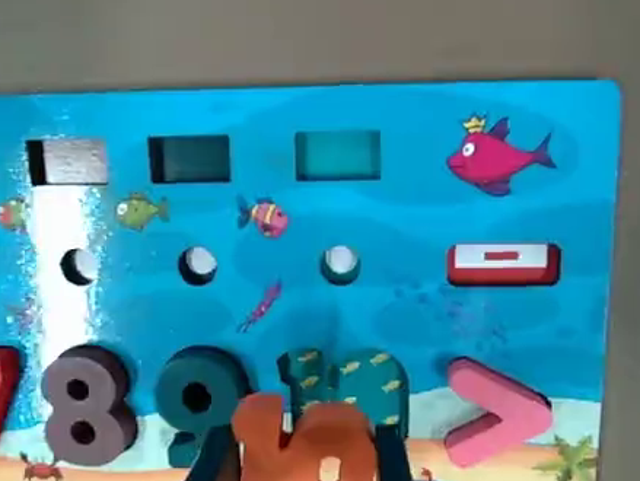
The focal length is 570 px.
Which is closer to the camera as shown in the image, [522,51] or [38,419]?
[522,51]

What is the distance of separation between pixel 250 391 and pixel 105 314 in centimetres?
5.3

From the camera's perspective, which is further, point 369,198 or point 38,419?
point 38,419

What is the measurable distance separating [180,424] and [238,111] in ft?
0.331

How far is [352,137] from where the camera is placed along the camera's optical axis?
169mm

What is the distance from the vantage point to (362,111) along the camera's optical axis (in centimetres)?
16.6

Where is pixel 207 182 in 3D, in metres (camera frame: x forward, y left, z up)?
(0.175, 0.034, 0.018)

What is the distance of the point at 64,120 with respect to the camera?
0.176 meters

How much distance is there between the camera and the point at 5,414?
0.638 ft

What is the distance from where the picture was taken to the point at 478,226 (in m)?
0.168

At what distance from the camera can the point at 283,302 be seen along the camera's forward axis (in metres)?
0.178

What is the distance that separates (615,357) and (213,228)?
13.2 cm

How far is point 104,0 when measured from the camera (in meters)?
0.172

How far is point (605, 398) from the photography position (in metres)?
0.175

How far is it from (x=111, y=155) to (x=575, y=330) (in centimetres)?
15.3

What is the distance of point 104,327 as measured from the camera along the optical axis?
18.6cm

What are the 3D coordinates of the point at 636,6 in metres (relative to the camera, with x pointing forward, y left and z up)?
(0.155, -0.089, 0.066)

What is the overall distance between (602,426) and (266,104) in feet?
0.482

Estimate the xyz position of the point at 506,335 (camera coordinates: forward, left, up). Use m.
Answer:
(0.172, -0.058, -0.030)
